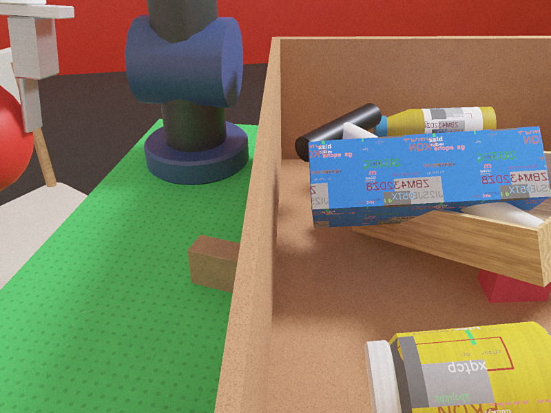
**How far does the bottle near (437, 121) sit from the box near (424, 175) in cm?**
17.8 cm

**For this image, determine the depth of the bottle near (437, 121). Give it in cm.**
59.6 cm

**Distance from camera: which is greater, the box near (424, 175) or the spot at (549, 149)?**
The spot at (549, 149)

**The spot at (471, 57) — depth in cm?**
64.0 cm

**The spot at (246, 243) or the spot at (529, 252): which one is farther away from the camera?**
The spot at (529, 252)

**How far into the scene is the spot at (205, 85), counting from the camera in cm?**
61.2 cm

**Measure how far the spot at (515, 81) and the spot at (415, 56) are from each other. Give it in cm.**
13.4 cm

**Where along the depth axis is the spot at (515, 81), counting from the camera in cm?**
65.4 cm

